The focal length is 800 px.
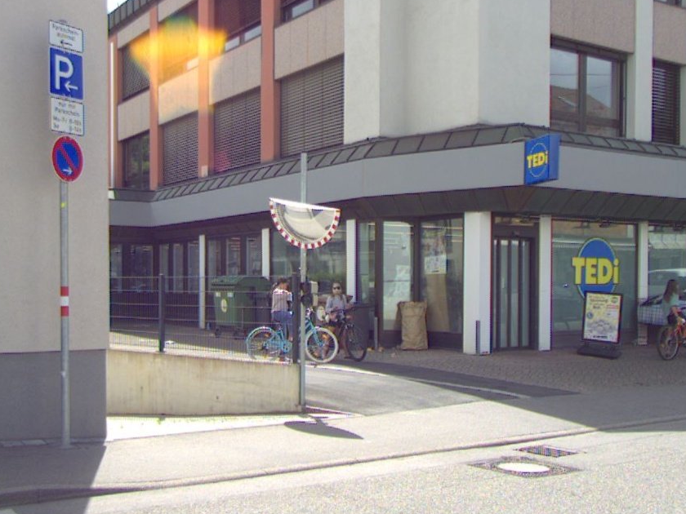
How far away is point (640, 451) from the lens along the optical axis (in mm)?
7994

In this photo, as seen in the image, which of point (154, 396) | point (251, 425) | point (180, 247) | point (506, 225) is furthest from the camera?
point (180, 247)

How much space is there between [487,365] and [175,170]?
13187mm

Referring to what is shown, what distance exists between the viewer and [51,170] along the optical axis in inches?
281

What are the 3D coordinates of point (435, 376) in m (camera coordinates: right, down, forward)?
(1.29, 1.67, 11.87)

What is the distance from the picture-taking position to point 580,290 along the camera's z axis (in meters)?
16.0

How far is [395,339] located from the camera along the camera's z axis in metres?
16.2

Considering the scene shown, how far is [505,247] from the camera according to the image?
1598cm

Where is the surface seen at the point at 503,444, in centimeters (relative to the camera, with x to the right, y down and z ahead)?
(156, 179, 824)

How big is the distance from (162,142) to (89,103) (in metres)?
17.0

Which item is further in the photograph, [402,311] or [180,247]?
[180,247]

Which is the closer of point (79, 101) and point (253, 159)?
point (79, 101)

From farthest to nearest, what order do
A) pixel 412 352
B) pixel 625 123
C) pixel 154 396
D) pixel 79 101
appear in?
pixel 625 123
pixel 412 352
pixel 154 396
pixel 79 101

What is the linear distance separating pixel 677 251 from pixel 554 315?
425cm

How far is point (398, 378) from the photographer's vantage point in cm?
1150

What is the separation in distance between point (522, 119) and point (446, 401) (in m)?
6.43

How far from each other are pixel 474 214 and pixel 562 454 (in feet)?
25.9

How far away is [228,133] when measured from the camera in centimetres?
2124

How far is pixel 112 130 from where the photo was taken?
2705 cm

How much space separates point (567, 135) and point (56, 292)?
10.9m

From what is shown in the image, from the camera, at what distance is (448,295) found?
18.4 metres

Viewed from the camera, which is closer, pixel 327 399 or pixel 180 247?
pixel 327 399

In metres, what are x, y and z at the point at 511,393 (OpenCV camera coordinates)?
(2.16, 1.74, 10.94)
